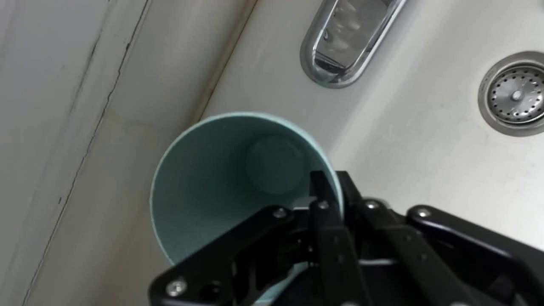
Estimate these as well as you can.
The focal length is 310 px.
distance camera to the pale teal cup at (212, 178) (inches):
8.3
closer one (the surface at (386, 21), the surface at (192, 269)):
surface at (192, 269)
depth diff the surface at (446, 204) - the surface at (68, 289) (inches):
6.6
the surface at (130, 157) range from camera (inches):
9.9
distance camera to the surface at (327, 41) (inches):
10.2
